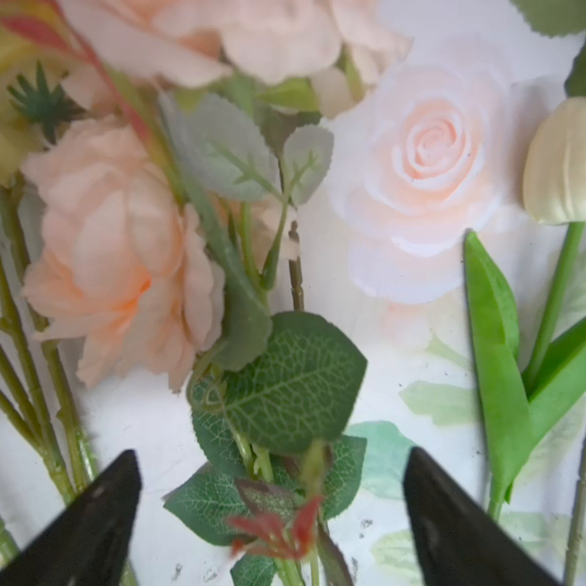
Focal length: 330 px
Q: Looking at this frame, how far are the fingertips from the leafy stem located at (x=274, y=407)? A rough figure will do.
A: 3cm.
